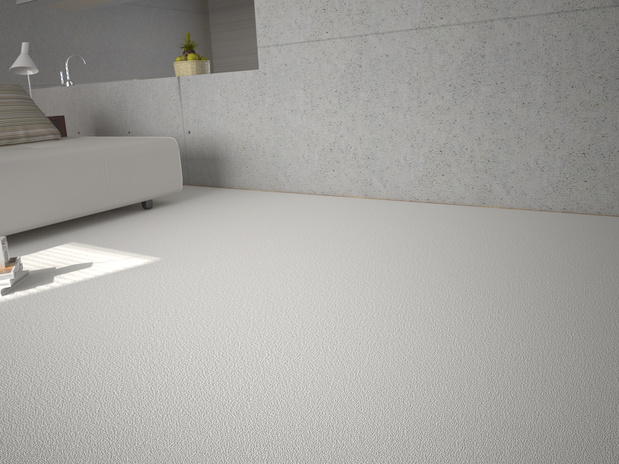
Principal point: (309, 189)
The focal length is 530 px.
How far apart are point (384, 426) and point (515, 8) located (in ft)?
9.05

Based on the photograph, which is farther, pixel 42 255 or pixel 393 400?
pixel 42 255

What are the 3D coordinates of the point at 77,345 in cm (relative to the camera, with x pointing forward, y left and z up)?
(184, 80, -54)

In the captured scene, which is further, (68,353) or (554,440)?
(68,353)

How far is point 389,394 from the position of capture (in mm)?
1447

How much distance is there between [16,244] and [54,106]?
128 inches

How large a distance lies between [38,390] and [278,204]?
252cm

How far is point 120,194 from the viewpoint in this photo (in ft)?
12.2

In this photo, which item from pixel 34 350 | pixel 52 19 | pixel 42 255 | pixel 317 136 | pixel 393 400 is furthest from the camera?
pixel 52 19

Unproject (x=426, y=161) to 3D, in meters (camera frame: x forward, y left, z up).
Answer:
(3.72, -0.81, 0.20)

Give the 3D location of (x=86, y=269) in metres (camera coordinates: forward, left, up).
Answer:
(2.68, 1.12, -0.40)

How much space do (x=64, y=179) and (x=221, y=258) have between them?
1.34 meters

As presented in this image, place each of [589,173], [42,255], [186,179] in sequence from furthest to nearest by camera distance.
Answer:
[186,179]
[589,173]
[42,255]

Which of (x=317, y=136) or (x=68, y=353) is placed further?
(x=317, y=136)

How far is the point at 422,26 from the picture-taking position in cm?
356

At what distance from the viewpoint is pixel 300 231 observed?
125 inches

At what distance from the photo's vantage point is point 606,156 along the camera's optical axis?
122 inches

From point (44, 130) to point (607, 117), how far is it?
13.6ft

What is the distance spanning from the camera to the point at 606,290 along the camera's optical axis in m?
2.06

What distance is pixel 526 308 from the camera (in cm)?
194

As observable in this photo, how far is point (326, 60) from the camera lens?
4008mm

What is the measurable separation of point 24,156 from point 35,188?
0.77 ft

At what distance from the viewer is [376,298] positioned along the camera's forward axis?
6.92 feet
